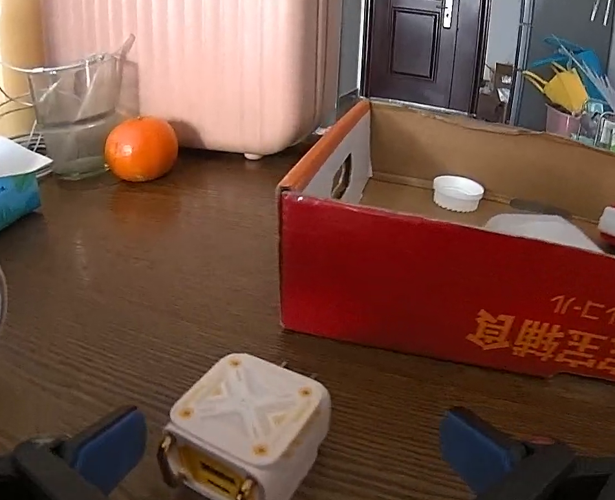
Report the point-to-point distance between the spot at pixel 503,88 and the spot at pixel 93,199.
A. 224.9cm
B. 364.3cm

B

how far behind the spot at pixel 93,199, depth-wise, is the spot at pixel 474,87?
A. 382.6cm
B. 704.9cm

A

The spot at pixel 296,297 — depth?
A. 62.2cm
B. 106.2cm
C. 21.4cm
D. 36.5cm

C

Work out how far the spot at pixel 455,425 is from the camera's viewpoint.
A. 17.9cm
B. 11.8cm

B

I'd like the distance from the camera to the spot at pixel 477,330.
A. 19.5cm
B. 71.3cm
C. 30.1cm
D. 46.3cm

A

How far off is the spot at pixel 455,425 from the spot at pixel 296,297?
A. 20.7cm
B. 10.8cm

B

I'd like the distance from the camera to the spot at pixel 503,88.
A. 336.0cm
B. 527.8cm
C. 213.9cm

A

So is the spot at pixel 17,369 further from the camera than 40cm, would you say?
A. No
B. Yes

A

